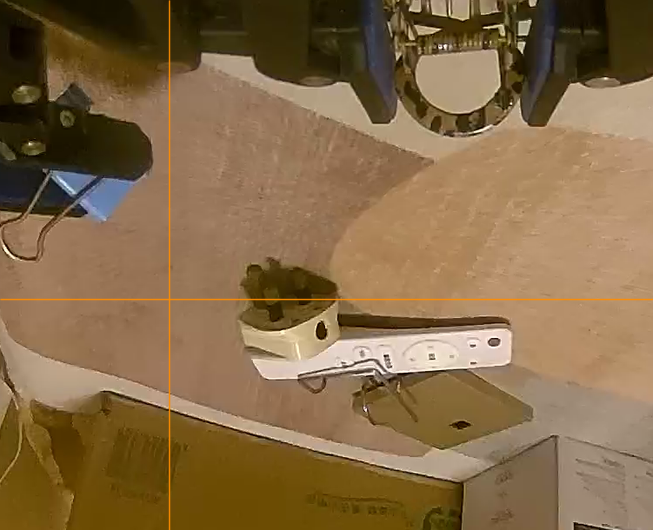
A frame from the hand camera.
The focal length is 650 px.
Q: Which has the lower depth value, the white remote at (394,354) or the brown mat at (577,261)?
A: brown mat
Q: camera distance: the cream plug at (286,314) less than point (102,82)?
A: no
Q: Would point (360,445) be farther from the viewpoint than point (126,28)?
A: yes
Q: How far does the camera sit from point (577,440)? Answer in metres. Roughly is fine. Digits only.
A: 0.44
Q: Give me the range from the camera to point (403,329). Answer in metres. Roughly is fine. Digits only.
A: 0.34
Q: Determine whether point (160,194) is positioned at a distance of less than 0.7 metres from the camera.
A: yes
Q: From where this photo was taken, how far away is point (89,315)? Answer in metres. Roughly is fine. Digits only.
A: 0.42
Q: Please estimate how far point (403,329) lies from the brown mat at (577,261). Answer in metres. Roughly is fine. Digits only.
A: 0.10
